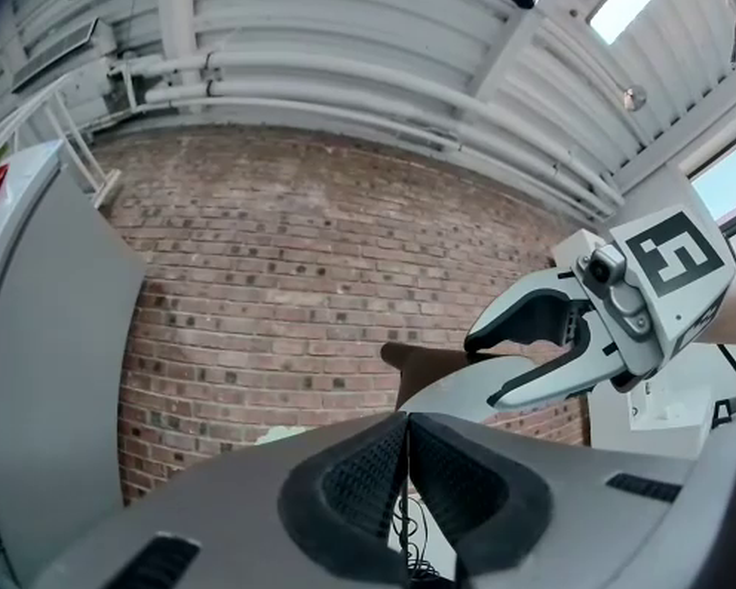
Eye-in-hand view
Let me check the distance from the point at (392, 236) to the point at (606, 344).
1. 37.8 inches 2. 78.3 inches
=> 1.
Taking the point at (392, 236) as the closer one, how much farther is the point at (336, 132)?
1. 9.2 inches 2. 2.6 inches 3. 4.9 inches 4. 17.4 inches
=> 1.
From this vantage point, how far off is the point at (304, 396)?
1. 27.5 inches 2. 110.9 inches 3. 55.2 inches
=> 1.
